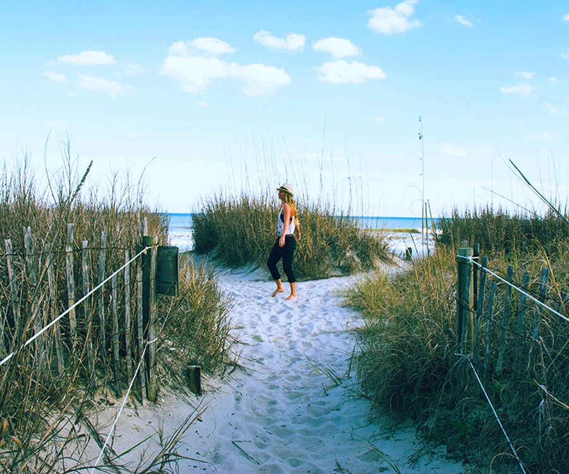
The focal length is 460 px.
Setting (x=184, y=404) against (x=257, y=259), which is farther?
(x=257, y=259)

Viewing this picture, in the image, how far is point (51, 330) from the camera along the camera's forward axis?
2.53 metres

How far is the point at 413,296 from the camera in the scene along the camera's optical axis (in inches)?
153

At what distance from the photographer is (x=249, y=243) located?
8.34 m

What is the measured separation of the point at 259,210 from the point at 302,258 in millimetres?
1480

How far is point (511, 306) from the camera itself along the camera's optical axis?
317 cm

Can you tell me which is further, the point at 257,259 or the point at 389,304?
the point at 257,259

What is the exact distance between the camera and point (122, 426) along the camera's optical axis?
2.68 meters

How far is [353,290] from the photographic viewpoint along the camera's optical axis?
6.05m

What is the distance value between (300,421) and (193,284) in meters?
1.57

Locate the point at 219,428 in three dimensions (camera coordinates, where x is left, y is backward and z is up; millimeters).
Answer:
(438, -3070, -1280)

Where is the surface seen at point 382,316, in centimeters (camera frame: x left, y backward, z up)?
(-87, -406, -70)

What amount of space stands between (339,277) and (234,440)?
191 inches

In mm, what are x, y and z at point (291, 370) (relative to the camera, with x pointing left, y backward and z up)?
(-59, -4090, -1192)

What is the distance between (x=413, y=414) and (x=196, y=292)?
6.52 ft

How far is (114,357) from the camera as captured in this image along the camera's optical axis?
280 cm

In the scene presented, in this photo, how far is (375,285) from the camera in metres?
5.51

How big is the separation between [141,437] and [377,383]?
1.52 metres

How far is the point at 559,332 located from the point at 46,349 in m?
2.65

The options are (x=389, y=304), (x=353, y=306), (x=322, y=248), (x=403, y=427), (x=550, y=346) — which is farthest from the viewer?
(x=322, y=248)

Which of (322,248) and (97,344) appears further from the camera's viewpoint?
(322,248)

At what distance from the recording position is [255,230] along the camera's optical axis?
8.38 m

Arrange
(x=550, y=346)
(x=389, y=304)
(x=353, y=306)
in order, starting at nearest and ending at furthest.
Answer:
(x=550, y=346)
(x=389, y=304)
(x=353, y=306)
